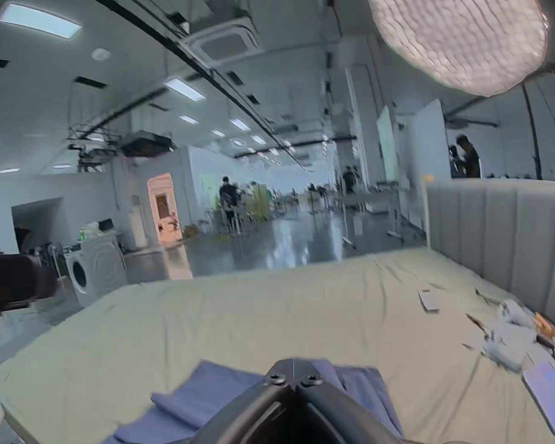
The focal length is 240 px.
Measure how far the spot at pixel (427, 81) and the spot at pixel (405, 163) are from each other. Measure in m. 5.08
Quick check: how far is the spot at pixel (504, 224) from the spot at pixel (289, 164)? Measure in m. 7.60
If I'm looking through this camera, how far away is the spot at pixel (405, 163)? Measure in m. 3.75
